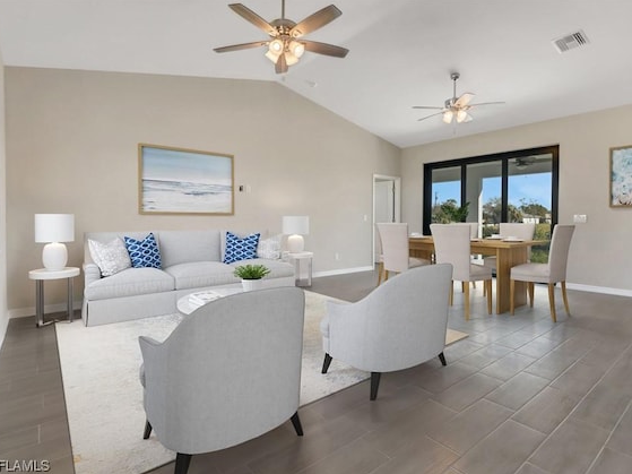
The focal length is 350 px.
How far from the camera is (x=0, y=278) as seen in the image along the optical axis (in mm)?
3288

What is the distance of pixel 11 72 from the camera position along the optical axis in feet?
13.1

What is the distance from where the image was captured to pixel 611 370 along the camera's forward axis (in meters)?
2.36

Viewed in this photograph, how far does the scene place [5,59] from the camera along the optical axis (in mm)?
3856

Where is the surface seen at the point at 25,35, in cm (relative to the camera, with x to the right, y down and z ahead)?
(-279, -194, 351)

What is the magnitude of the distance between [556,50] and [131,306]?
5.45 meters

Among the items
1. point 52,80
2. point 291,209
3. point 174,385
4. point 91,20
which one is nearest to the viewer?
point 174,385

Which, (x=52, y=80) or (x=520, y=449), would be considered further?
(x=52, y=80)

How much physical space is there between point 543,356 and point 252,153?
4.75 metres

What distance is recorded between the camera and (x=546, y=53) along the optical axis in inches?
155

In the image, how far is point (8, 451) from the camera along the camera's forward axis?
66.3 inches

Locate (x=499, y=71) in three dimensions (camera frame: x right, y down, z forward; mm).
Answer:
(2377, -2138, 4410)

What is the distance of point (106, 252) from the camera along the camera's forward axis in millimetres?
3907

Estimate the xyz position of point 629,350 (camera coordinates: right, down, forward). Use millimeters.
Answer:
(2544, 919, 2701)

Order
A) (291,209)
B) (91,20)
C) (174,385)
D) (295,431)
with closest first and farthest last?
(174,385), (295,431), (91,20), (291,209)

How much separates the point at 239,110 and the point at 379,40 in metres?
2.41

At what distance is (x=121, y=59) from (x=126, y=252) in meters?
2.29

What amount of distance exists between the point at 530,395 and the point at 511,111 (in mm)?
4806

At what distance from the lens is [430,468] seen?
1.46 metres

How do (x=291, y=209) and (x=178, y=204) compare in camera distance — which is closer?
(x=178, y=204)

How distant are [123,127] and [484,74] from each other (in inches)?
187

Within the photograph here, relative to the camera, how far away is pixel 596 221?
195 inches

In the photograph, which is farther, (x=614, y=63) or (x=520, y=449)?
(x=614, y=63)
